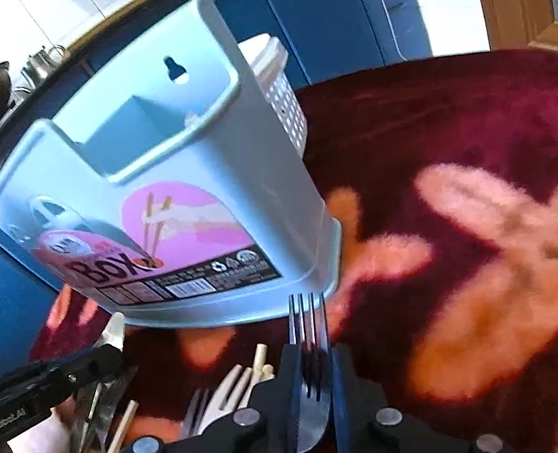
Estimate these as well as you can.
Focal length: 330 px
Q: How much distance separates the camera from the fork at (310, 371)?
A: 11.6 cm.
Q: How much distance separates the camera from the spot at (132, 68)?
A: 13.9 cm.
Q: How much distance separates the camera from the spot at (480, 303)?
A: 11.5 cm.
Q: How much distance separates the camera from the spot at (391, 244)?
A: 16.0 cm.
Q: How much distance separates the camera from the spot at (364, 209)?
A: 18.5 cm.
